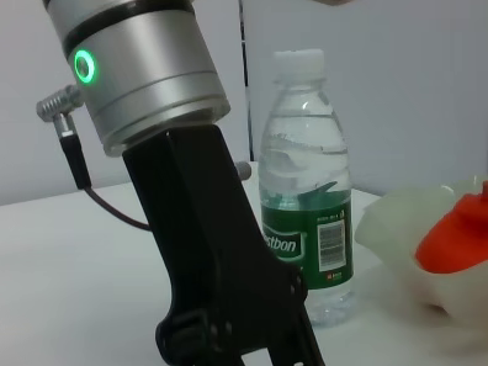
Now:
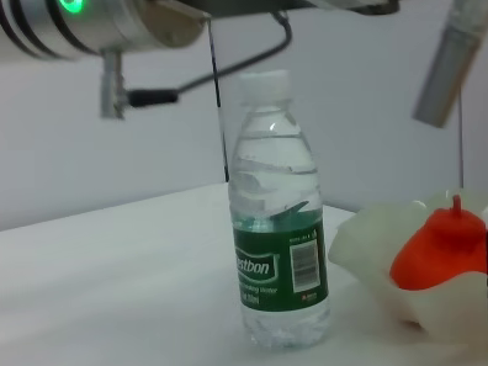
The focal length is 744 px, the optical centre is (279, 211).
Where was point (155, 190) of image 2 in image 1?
hidden
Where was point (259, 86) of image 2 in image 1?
[293, 64]
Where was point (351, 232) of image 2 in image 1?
[378, 214]
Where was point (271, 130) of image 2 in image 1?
[304, 108]
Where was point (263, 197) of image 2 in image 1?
[294, 175]
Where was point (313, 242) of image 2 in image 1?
[341, 222]
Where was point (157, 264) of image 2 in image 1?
hidden
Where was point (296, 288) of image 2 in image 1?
[322, 268]
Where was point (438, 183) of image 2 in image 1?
[466, 168]
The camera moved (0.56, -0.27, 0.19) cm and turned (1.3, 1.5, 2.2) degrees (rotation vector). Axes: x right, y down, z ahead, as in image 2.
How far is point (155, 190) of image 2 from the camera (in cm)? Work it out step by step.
In image 1: hidden, so can't triangulate
Depth by eye ≈ 96.3 cm
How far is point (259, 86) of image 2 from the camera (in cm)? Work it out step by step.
In image 1: (293, 64)
Lens distortion: small
Corrected for the turn = (293, 64) rotated by (-1.3, -1.5, -2.2) degrees = (268, 81)
Shift in x = 268 - 259 = 9 px, too small to triangulate
Depth by eye ≈ 45.3 cm
